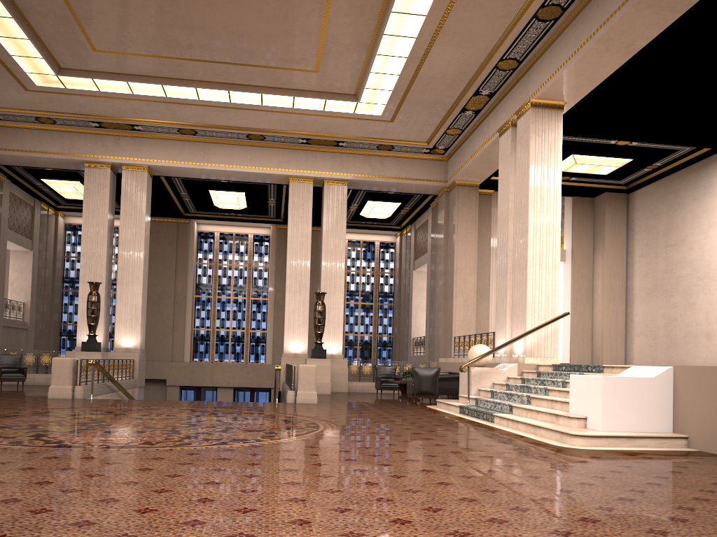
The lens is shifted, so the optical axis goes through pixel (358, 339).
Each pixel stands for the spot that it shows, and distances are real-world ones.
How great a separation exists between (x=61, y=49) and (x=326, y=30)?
5865mm

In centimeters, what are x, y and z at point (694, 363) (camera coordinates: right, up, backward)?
(864, -64, -1588)

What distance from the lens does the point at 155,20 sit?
39.5 feet

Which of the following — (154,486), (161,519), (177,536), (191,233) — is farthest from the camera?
(191,233)

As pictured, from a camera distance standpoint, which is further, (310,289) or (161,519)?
(310,289)

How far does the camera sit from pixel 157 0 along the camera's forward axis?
11.3 meters

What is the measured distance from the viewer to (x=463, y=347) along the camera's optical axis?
16941 millimetres

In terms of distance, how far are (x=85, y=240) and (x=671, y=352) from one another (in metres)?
16.6

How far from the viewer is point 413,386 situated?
1365 cm

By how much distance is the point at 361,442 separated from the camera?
689cm

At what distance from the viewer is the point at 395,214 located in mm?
23221

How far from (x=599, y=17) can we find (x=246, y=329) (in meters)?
18.0

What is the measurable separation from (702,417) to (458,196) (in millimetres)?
12426

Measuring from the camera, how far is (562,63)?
11378 millimetres

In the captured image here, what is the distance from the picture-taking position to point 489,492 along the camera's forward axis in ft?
14.3

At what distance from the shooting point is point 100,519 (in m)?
3.34

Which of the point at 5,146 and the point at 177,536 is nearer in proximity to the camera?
the point at 177,536

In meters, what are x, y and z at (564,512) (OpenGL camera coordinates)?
(1.28, -1.07, -3.83)

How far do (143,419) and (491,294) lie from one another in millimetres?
12885

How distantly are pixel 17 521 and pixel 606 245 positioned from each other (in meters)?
18.6

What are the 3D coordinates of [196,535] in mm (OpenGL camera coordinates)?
(-810, -985, -3083)

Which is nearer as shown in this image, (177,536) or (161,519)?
(177,536)

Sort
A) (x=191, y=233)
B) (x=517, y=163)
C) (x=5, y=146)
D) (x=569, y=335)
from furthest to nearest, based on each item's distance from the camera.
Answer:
(x=191, y=233), (x=569, y=335), (x=5, y=146), (x=517, y=163)
